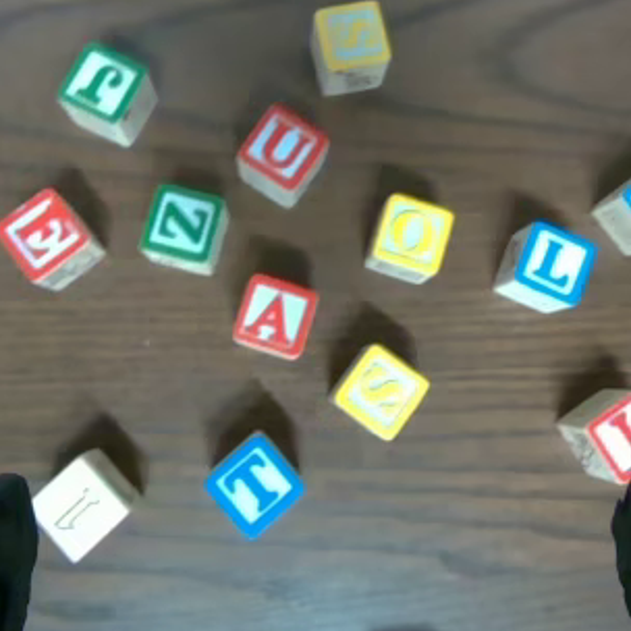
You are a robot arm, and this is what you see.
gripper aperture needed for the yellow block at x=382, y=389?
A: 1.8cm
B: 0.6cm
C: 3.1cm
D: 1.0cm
C
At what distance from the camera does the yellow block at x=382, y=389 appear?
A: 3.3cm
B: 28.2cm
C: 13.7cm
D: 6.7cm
B
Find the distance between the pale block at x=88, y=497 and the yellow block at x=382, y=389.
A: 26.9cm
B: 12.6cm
B
